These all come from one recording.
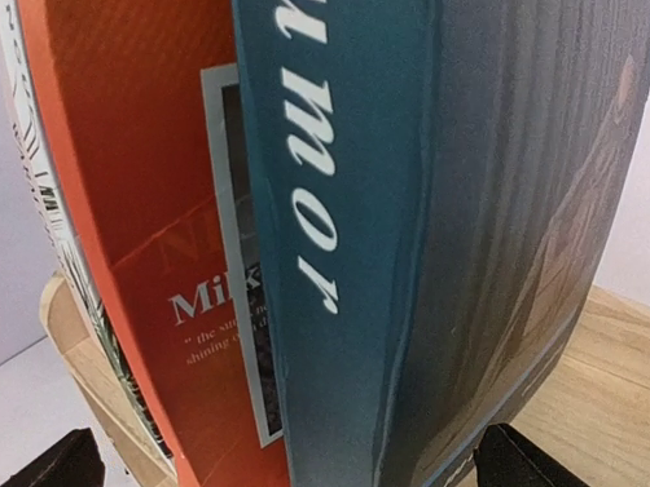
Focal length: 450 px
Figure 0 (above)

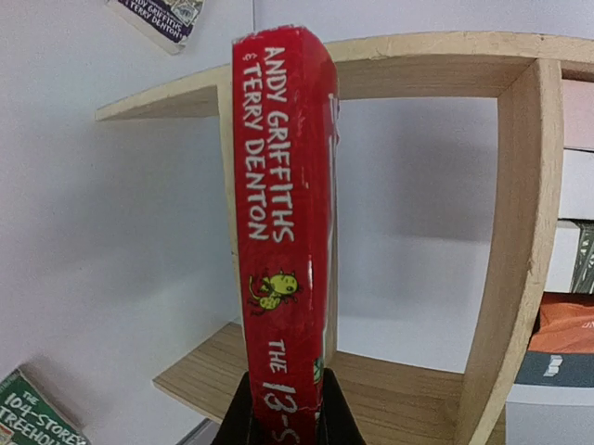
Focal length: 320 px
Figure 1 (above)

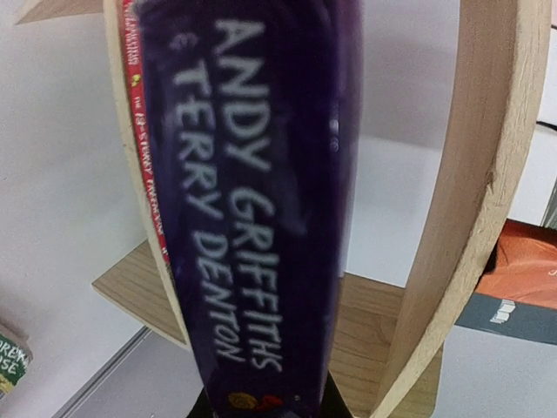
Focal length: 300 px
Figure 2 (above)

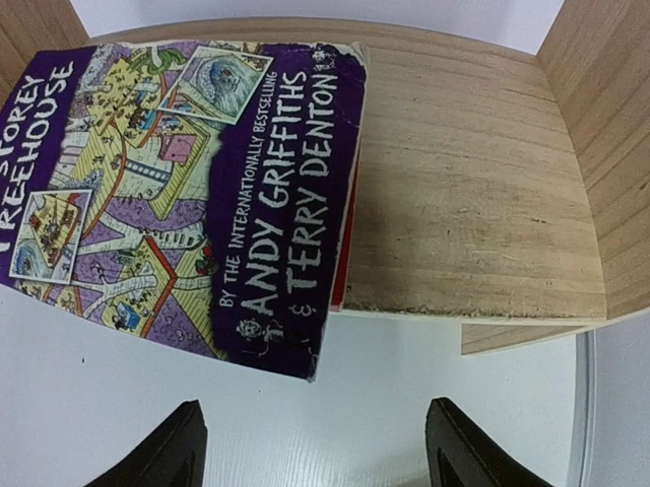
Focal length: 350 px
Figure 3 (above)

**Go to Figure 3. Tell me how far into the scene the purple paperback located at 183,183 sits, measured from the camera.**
4.6 inches

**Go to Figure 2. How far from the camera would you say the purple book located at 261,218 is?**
1.6 inches

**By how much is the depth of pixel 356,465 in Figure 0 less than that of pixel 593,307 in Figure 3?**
1.5 inches

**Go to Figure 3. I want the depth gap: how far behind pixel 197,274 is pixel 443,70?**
3.4 inches

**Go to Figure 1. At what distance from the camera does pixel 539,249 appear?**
5.6 inches

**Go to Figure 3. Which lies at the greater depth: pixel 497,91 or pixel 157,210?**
Pixel 497,91

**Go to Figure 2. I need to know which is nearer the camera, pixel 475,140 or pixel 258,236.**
Pixel 258,236

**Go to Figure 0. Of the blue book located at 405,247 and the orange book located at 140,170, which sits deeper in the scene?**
The orange book

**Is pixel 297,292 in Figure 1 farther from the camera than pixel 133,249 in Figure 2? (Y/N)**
N

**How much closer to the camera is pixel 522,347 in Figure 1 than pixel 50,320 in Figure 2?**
6.8 inches

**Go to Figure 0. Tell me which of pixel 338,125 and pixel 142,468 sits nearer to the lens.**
Pixel 338,125

